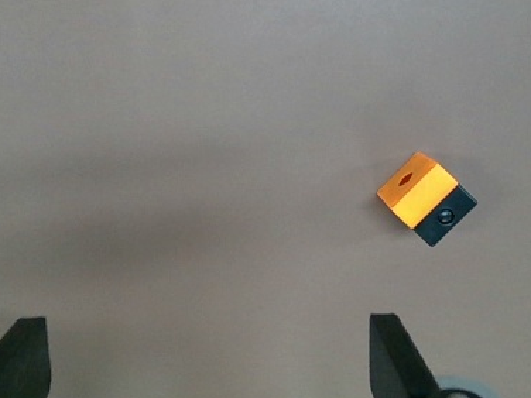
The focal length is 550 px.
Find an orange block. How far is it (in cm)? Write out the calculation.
Location: (421, 184)
Opposite edges: (394, 211), (440, 165)
Size in the image = √((440 − 394)² + (211 − 165)²) = 65 px
Real size ≈ 7.0 cm
Depth = focal length × real size / size in the image = 550 × 7.0 / 65 = 59.2 cm
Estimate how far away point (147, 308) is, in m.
0.69
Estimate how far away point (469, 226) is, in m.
0.67
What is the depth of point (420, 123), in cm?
65.4
